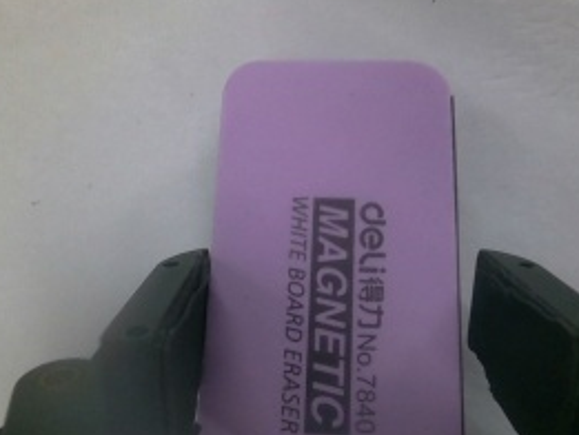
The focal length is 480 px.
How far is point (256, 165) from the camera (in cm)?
8.7
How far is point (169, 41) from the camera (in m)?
0.14
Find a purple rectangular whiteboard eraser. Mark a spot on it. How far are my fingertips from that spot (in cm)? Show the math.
Where the fingertips would meet: at (336, 280), depth ≈ 11.2 cm
Purple rectangular whiteboard eraser: at (329, 402), depth ≈ 7.9 cm
Ahead = object depth − fingertip depth = 7.9 − 11.2 = -3.3 cm
Right of the fingertips ≈ -0.4 cm
Down from the fingertips ≈ 1.8 cm
Distance = √(ahead² + right² + down²) = √((-3.3)² + (-0.4)² + 1.8²) = 3.8 cm
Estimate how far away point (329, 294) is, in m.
0.08
